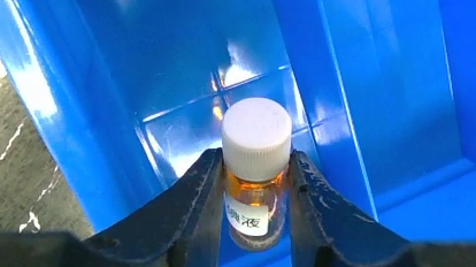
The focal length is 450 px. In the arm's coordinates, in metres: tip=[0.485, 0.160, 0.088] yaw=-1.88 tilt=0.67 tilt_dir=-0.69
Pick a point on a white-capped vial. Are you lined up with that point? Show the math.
White-capped vial: at (256, 126)
Where the gripper would land if it went straight down: (254, 160)
Offset right in the picture: about -0.005 m
Offset up in the picture: about 0.017 m
Picture right, in the arm's axes = (cos(yaw), sin(yaw)) = (cos(-1.88), sin(-1.88)) = (-0.304, -0.953)
Picture up, in the arm's axes = (-sin(yaw), cos(yaw)) = (0.953, -0.304)
Move = offset right * picture right + offset up * picture up = -0.005 * (-0.304, -0.953) + 0.017 * (0.953, -0.304) = (0.018, 0.000) m
Target = tip + move = (0.485, 0.160) + (0.018, 0.000) = (0.503, 0.160) m
Distance to move = sqrt(0.018^2 + 0.000^2) = 0.018 m
Lined up (within 0.02 m)? 0.018 < 0.02, so yes
